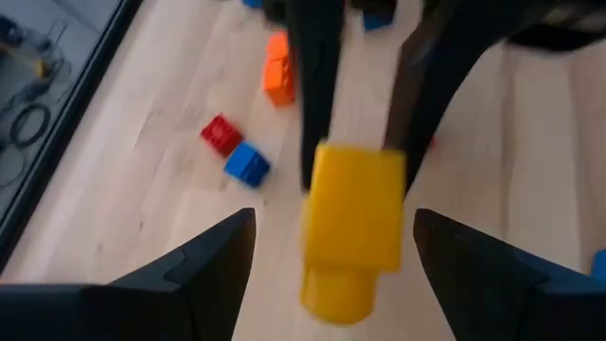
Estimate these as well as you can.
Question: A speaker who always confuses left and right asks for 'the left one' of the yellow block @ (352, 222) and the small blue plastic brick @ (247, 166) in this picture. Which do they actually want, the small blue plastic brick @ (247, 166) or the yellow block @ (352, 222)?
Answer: the yellow block

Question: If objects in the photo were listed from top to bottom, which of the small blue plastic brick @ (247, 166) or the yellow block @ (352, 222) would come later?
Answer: the yellow block

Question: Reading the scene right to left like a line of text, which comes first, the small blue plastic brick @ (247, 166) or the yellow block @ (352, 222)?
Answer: the yellow block

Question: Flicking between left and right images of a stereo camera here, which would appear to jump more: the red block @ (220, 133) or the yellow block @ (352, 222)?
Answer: the yellow block

